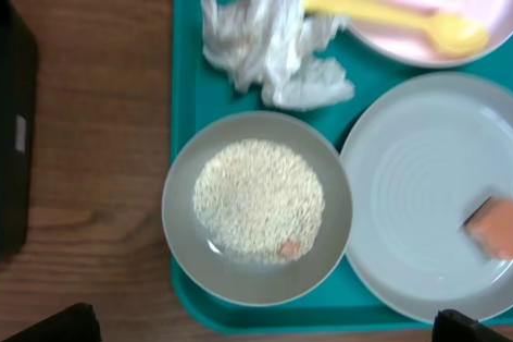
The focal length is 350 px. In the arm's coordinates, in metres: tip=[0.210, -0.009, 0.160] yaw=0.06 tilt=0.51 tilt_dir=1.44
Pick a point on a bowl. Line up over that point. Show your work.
Bowl: at (249, 283)
Spot straight below the gripper: (240, 252)
Offset right in the picture ≈ 0.006 m
Offset up in the picture ≈ -0.018 m
Picture right, in the arm's axes = (cos(yaw), sin(yaw)) = (cos(0.06), sin(0.06)) = (0.998, 0.060)
Picture up, in the arm's axes = (-sin(yaw), cos(yaw)) = (-0.060, 0.998)
Move = offset right · picture right + offset up · picture up = 0.006 · (0.998, 0.060) + (-0.018) · (-0.060, 0.998) = (0.007, -0.018) m
New position = tip + move = (0.210, -0.009) + (0.007, -0.018) = (0.217, -0.027) m
Length of the move = √(0.007² + (-0.018)²) = 0.019 m
Lined up before the move (within 0.02 m)? 0.019 < 0.02, so yes
